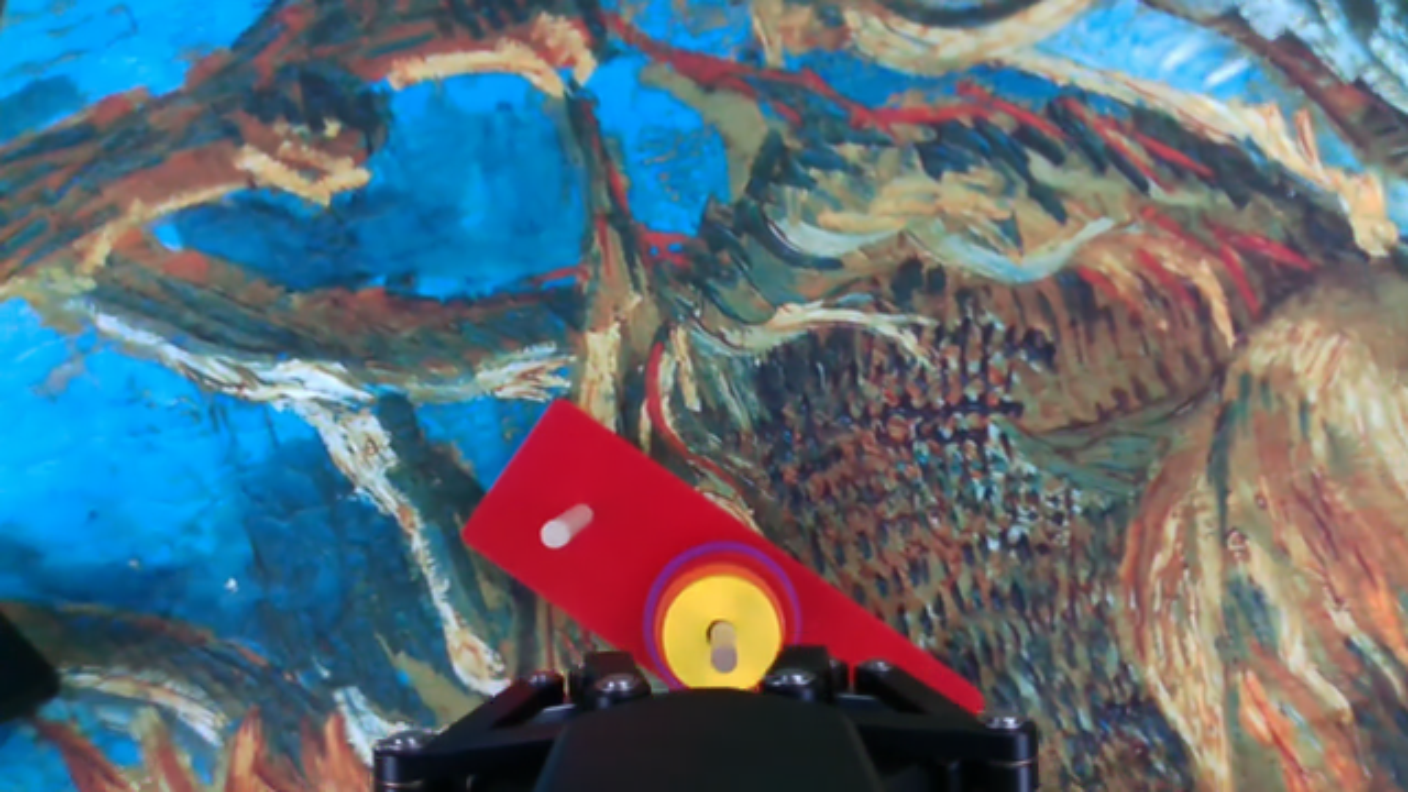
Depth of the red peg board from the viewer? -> 34.3 centimetres.
